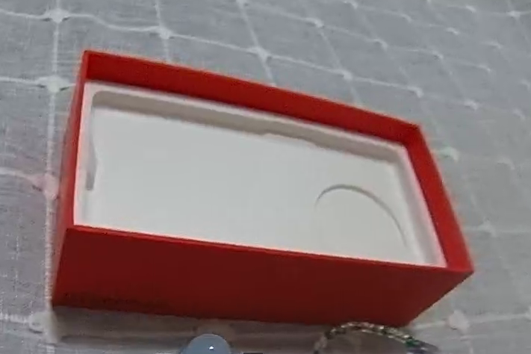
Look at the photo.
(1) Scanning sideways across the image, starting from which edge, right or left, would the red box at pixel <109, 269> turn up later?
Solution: right
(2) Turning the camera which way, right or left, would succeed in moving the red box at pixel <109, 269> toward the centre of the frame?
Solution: left
